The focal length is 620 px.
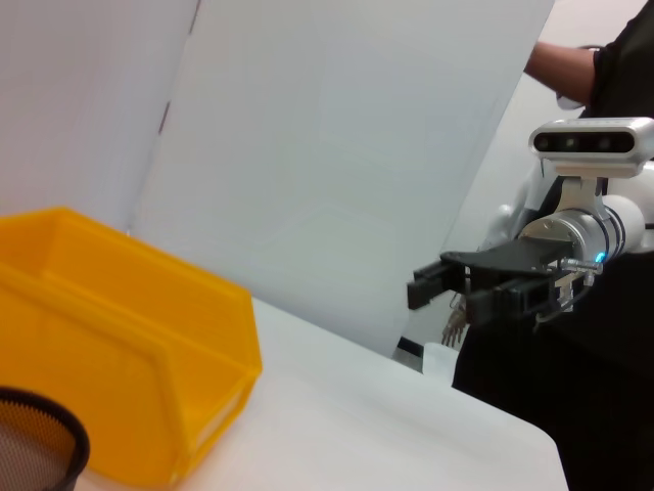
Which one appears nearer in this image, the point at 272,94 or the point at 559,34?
the point at 272,94

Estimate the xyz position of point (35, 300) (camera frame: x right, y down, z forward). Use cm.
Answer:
(-18.0, 3.3, 39.8)

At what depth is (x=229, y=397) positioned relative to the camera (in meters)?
0.463

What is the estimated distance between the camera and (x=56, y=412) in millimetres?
317

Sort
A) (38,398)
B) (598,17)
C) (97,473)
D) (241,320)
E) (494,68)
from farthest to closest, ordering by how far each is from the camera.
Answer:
(598,17), (494,68), (241,320), (97,473), (38,398)

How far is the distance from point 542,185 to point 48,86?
1.749m

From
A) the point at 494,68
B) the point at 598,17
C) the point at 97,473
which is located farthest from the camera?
the point at 598,17

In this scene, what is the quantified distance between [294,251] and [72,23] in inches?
15.29

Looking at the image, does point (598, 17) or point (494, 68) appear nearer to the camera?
point (494, 68)

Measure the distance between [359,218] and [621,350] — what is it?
48.4 centimetres

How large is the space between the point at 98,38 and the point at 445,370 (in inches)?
69.79

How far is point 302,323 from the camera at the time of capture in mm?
803

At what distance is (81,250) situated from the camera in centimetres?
53.1

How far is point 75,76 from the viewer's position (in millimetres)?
582

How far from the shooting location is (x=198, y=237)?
840mm

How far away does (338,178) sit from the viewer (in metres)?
0.792

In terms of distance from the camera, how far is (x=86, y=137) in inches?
25.52

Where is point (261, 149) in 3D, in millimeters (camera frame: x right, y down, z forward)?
(-76, -126, 798)

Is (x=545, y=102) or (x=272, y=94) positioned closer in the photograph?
(x=272, y=94)

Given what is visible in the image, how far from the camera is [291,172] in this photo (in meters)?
0.799

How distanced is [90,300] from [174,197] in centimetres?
31.6

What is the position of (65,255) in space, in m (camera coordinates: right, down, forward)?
(-0.216, 0.006, 0.534)

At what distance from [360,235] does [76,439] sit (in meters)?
0.539
